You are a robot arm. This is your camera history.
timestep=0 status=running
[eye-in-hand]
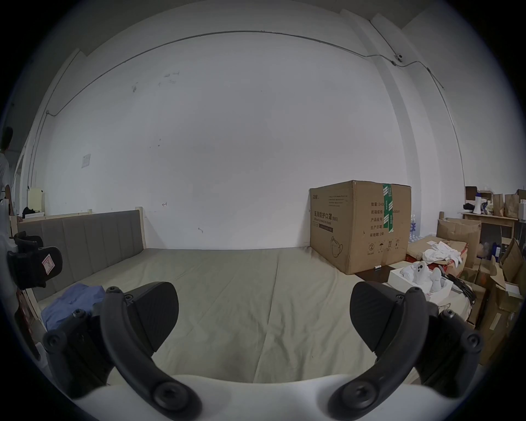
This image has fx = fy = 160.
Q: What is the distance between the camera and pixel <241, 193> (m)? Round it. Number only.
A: 1.2
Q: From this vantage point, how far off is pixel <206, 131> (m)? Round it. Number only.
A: 1.2
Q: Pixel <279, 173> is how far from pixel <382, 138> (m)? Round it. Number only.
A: 1.3
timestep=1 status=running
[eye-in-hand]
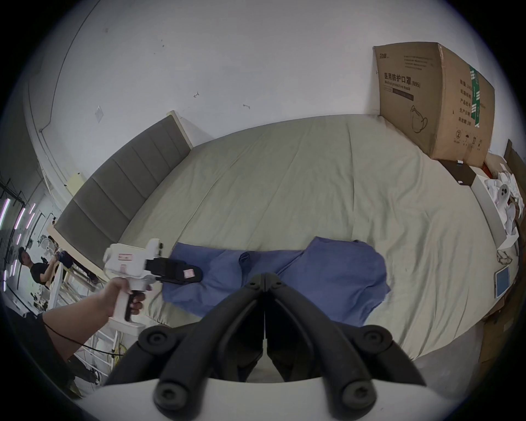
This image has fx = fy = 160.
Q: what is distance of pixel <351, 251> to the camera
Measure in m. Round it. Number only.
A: 0.3
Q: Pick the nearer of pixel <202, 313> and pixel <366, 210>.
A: pixel <202, 313>
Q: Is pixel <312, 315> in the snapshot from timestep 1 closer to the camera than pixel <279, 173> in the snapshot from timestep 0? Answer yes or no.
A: yes
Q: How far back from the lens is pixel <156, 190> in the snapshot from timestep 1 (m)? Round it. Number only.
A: 0.8
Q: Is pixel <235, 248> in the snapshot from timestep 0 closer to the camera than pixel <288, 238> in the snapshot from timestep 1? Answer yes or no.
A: no
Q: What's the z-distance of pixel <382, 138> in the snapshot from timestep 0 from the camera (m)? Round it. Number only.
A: 1.3
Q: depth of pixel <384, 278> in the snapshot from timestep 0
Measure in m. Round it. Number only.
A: 0.6
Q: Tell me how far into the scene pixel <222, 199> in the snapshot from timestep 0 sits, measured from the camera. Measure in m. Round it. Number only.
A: 1.2
